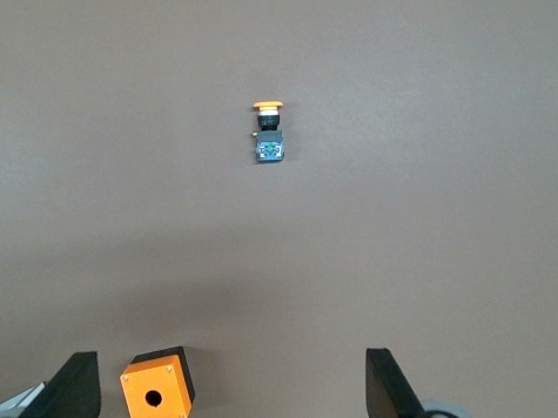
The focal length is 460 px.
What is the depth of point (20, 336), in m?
0.647
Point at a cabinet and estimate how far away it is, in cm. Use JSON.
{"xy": [155, 386], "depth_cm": 57.6}
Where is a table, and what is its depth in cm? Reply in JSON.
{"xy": [232, 369], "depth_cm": 63.9}
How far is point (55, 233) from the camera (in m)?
0.637
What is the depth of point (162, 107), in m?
0.623
